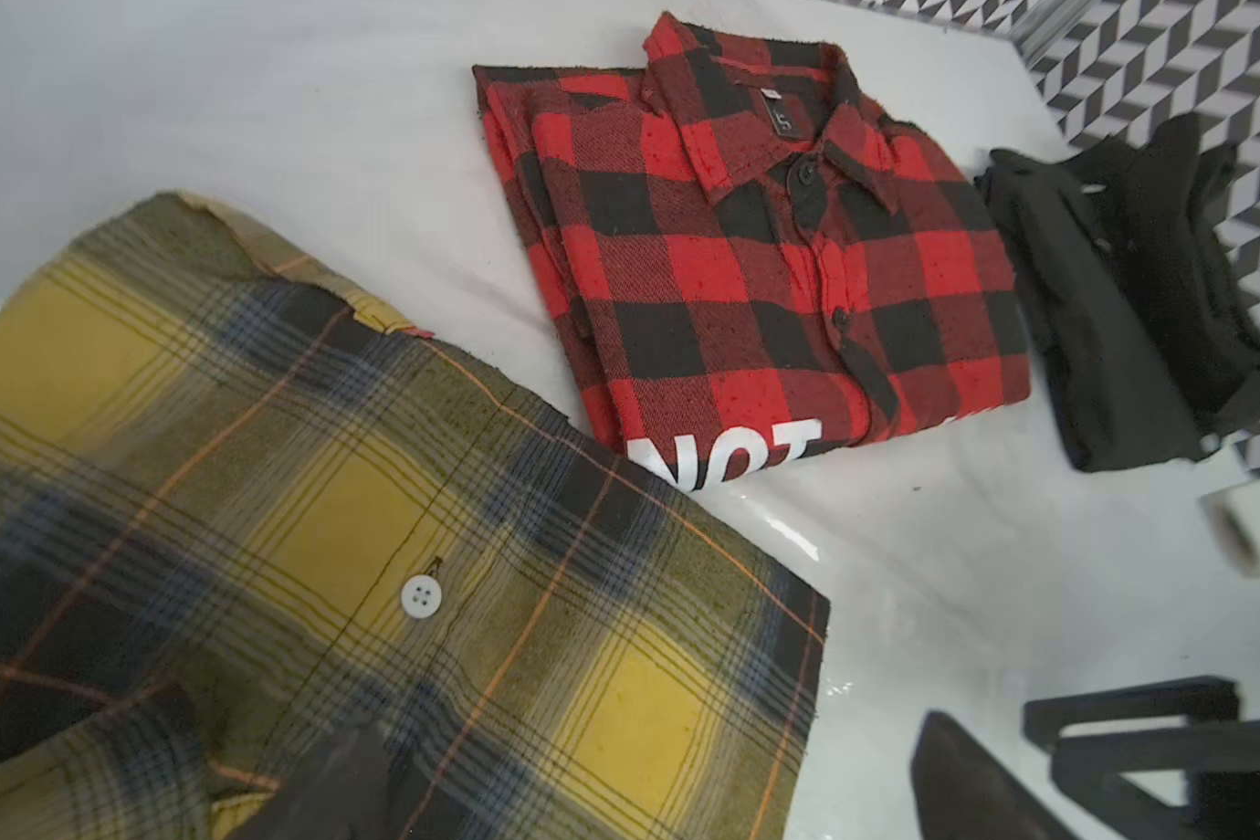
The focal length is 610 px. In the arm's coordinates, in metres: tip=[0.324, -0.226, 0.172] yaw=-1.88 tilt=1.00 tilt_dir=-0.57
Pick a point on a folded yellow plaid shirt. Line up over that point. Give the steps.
Folded yellow plaid shirt: at (257, 513)
Going straight down, the gripper lands at: (455, 702)
Offset right in the image ≈ -0.064 m
Offset up in the image ≈ 0.046 m
Image right, in the arm's axes = (cos(yaw), sin(yaw)) = (cos(-1.88), sin(-1.88)) = (-0.304, -0.953)
Image up, in the arm's axes = (-sin(yaw), cos(yaw)) = (0.953, -0.304)
Move = offset right × image right + offset up × image up = -0.064 × (-0.304, -0.953) + 0.046 × (0.953, -0.304) = (0.063, 0.047) m
New position = tip + move = (0.324, -0.226) + (0.063, 0.047) = (0.387, -0.179) m
Distance to move = √(0.063² + 0.047²) = 0.079 m
Lined up already (within 0.02 m)? 0.079 ≥ 0.02, so no
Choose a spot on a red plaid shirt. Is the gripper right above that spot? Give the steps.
Red plaid shirt: at (761, 267)
Going straight down, the gripper lands at: (455, 702)
Offset right in the image ≈ 0.139 m
Offset up in the image ≈ 0.183 m
Image right, in the arm's axes = (cos(yaw), sin(yaw)) = (cos(-1.88), sin(-1.88)) = (-0.304, -0.953)
Image up, in the arm's axes = (-sin(yaw), cos(yaw)) = (0.953, -0.304)
Move = offset right × image right + offset up × image up = 0.139 × (-0.304, -0.953) + 0.183 × (0.953, -0.304) = (0.132, -0.188) m
New position = tip + move = (0.324, -0.226) + (0.132, -0.188) = (0.456, -0.414) m
Distance to move = √(0.132² + (-0.188)²) = 0.230 m
Lined up (within 0.02 m)? 0.230 ≥ 0.02, so no
